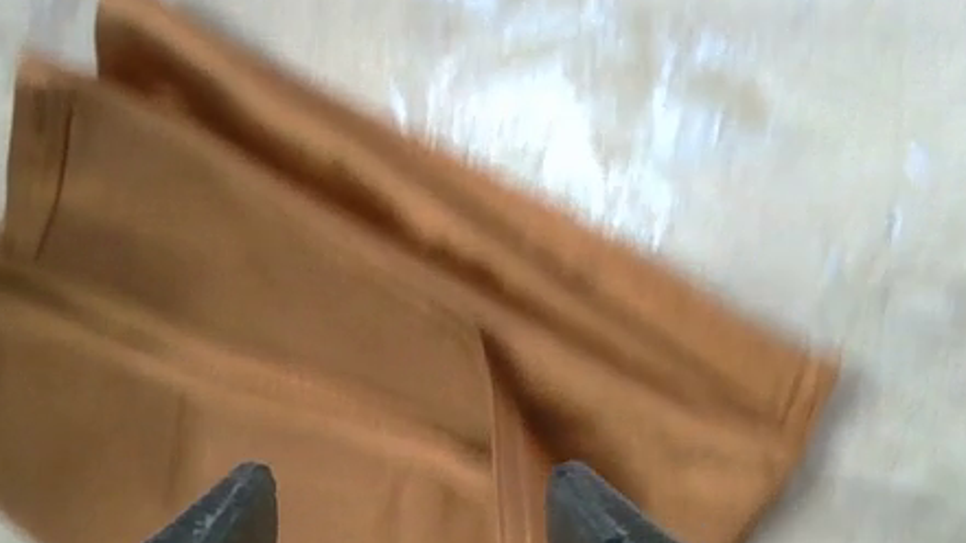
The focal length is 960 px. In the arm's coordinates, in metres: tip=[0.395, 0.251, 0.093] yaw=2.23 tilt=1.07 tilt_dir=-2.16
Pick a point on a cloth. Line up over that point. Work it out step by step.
Cloth: at (263, 287)
Where the gripper would land: (592, 480)
Gap right in the picture ≈ -0.094 m
Gap up in the picture ≈ 0.054 m
Picture right, in the arm's axes = (cos(yaw), sin(yaw)) = (cos(2.23), sin(2.23)) = (-0.612, 0.790)
Picture up, in the arm's axes = (-sin(yaw), cos(yaw)) = (-0.790, -0.612)
Move = gap right × picture right + gap up × picture up = -0.094 × (-0.612, 0.790) + 0.054 × (-0.790, -0.612) = (0.015, -0.107) m
Target = tip + move = (0.395, 0.251) + (0.015, -0.107) = (0.410, 0.144) m
Length of the move = √(0.015² + (-0.107)²) = 0.108 m
Lined up already (within 0.02 m)? 0.108 ≥ 0.02, so no
